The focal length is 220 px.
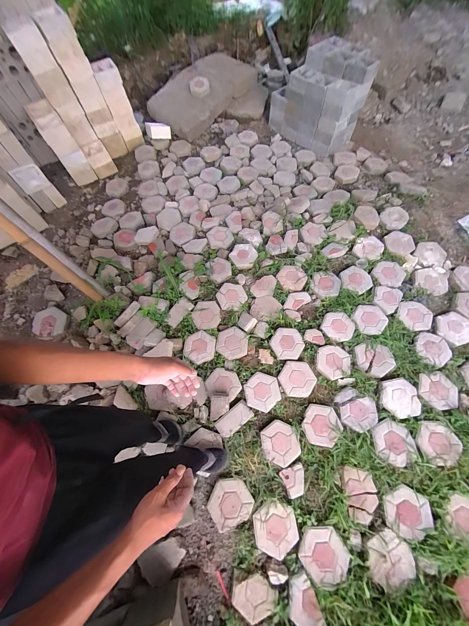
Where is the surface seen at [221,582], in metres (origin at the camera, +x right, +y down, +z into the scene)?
(-0.059, 1.189, 0.970)

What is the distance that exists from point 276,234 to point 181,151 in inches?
59.44

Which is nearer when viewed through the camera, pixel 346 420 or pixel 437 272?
pixel 346 420

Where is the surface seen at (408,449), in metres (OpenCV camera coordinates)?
(0.881, 0.689, 1.114)

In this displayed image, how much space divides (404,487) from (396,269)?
1306mm

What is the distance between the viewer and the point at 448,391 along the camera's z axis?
3.996ft

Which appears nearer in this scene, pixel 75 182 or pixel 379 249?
pixel 379 249

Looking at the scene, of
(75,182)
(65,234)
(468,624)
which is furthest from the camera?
(75,182)

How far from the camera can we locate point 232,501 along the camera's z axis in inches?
41.21

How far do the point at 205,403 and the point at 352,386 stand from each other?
863mm

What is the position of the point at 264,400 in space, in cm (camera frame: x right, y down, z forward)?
(17.0, 49.9, 125.7)

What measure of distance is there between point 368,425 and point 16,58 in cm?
316.5

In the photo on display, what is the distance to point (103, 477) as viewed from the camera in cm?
53.2

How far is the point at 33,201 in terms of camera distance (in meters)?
1.849

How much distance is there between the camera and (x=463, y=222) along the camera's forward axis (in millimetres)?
1771

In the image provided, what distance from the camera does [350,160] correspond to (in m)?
2.203

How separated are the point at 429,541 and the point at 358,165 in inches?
110.73

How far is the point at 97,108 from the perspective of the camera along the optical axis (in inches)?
68.66

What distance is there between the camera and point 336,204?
1.818 metres

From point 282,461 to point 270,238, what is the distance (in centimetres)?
146.5

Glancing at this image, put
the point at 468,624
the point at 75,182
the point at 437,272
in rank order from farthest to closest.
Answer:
the point at 75,182
the point at 437,272
the point at 468,624

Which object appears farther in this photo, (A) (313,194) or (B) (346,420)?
(A) (313,194)

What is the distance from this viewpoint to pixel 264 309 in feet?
4.968
